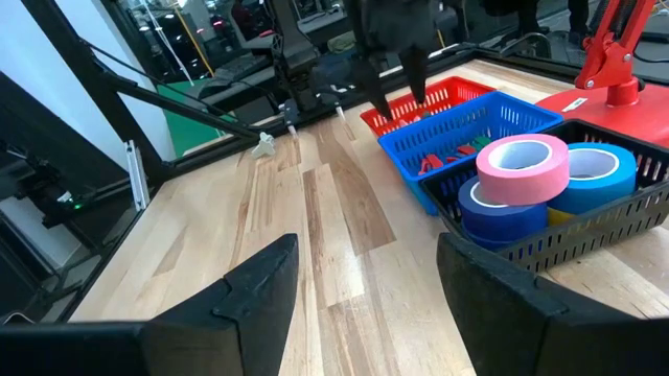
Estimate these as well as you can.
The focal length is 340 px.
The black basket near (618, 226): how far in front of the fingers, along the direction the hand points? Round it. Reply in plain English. 11 cm ahead.
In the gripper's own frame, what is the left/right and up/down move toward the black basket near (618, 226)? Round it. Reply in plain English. Move the gripper 18 cm right and 5 cm down.
